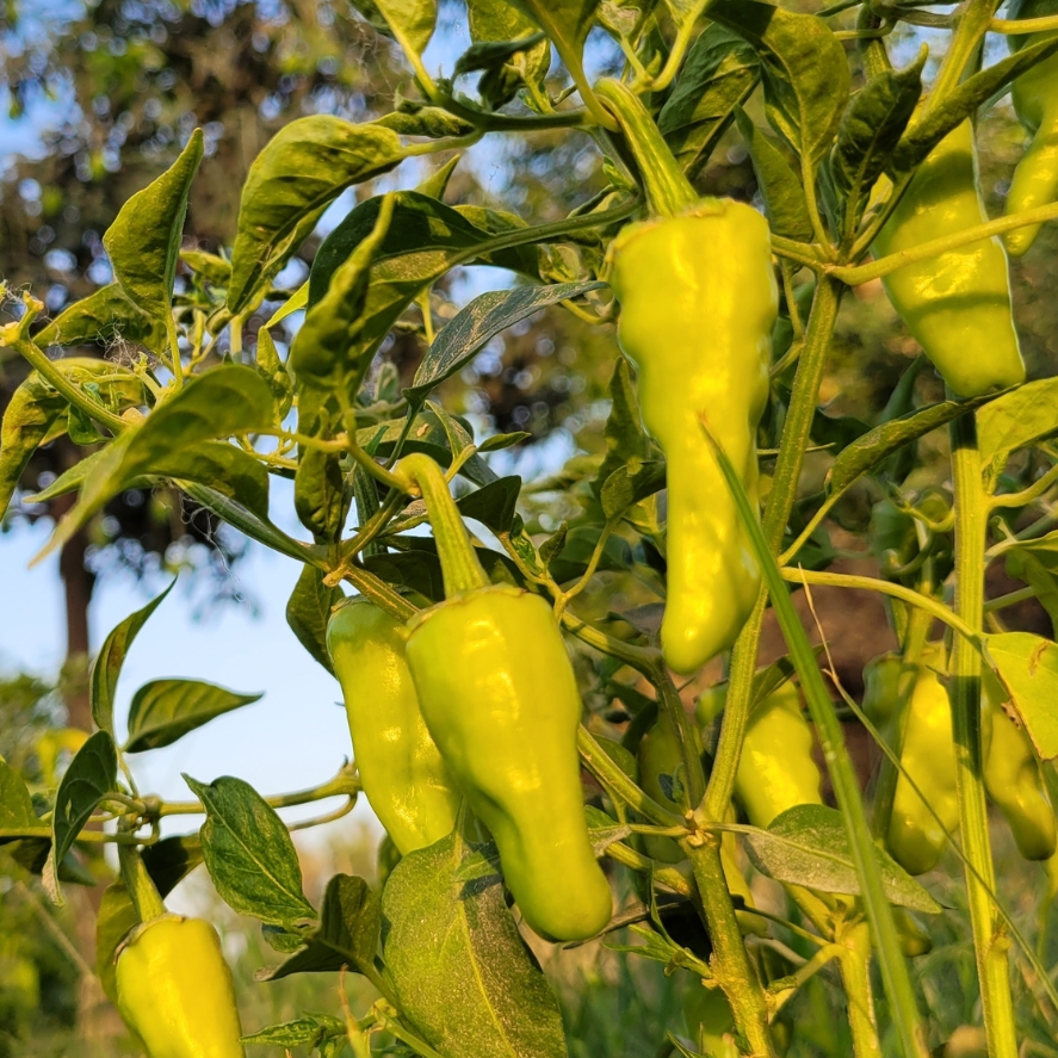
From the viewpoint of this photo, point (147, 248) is 389 mm away.
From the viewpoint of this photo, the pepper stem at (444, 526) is 349 mm away.
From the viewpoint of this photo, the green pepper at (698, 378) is 337 mm away.
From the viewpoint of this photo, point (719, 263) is 332 mm away.
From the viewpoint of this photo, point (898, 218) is 390 mm away.
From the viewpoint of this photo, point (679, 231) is 332 mm away.
